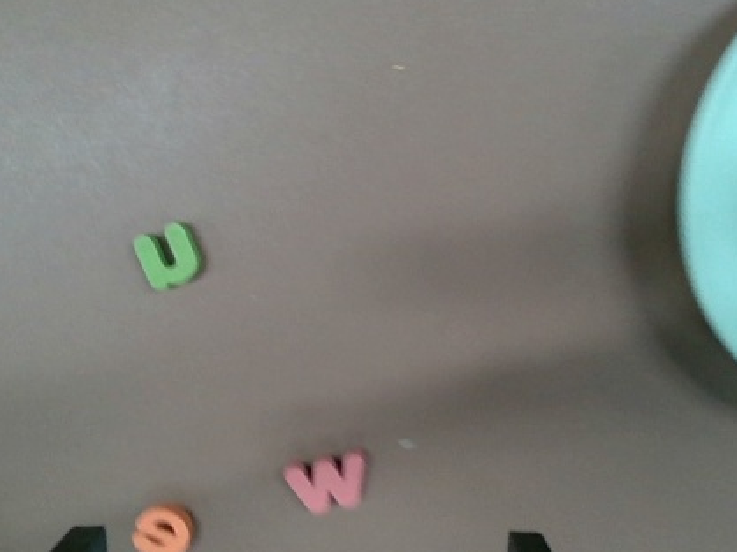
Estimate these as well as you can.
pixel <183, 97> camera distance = 28.5 centimetres
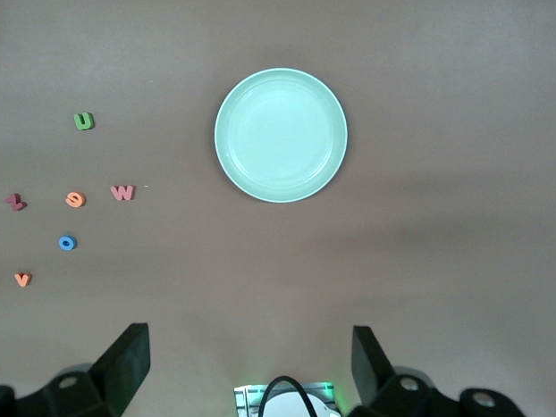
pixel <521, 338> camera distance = 65.4 centimetres
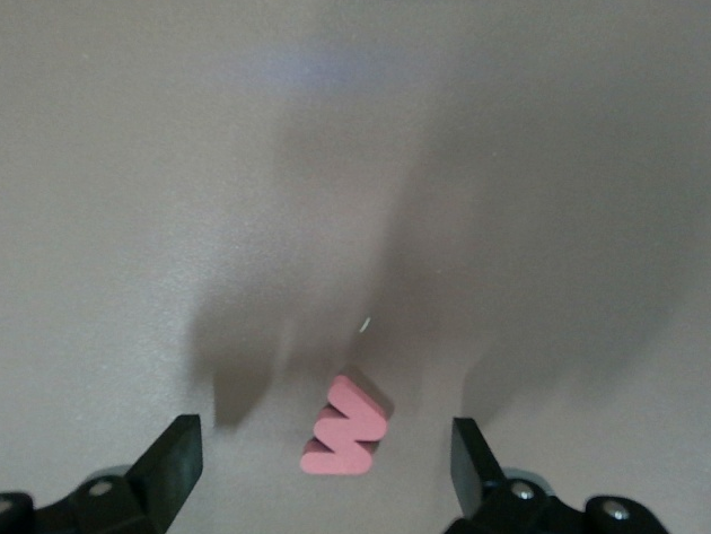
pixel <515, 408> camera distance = 16.1 centimetres
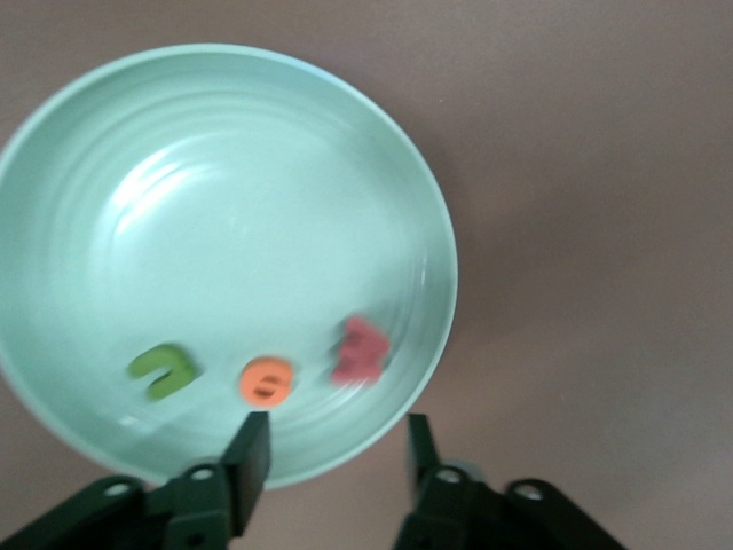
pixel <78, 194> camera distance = 18.8 centimetres
